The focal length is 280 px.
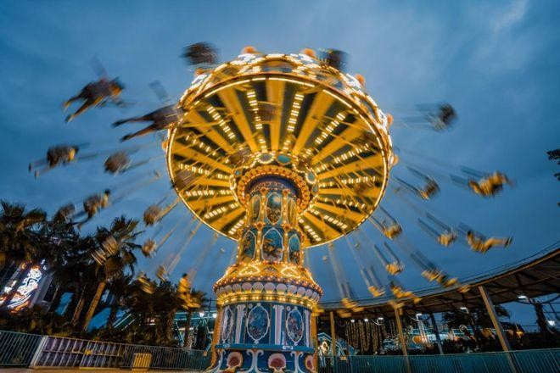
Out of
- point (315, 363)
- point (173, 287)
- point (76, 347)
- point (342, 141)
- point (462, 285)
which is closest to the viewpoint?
point (315, 363)

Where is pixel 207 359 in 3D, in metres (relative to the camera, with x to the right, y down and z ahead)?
(-4.93, 11.79, 18.83)

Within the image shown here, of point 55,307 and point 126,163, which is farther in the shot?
point 55,307

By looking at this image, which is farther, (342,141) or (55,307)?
(55,307)

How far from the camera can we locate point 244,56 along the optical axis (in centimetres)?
949

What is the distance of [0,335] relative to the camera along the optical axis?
1038cm

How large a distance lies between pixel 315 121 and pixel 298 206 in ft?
12.6

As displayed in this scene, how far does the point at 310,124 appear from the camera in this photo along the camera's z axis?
430 inches

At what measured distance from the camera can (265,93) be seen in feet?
32.2

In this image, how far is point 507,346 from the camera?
12.9 meters

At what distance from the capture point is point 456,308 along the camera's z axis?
71.9ft

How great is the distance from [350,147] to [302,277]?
5645 mm

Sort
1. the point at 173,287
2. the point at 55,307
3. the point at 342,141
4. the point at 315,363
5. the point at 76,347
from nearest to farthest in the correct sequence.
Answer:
the point at 315,363, the point at 342,141, the point at 76,347, the point at 55,307, the point at 173,287

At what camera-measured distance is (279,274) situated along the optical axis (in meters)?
8.95

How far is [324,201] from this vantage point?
1477cm

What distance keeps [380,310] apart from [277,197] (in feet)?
60.0

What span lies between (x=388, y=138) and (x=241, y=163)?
611cm

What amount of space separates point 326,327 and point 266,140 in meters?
33.6

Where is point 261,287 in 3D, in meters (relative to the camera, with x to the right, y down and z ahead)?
(-0.56, 3.14, 8.57)

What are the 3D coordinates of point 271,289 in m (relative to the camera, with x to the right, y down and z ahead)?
(-0.25, 3.19, 8.58)

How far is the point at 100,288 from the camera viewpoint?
58.6 ft

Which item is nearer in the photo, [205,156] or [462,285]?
[205,156]

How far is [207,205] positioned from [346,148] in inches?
304
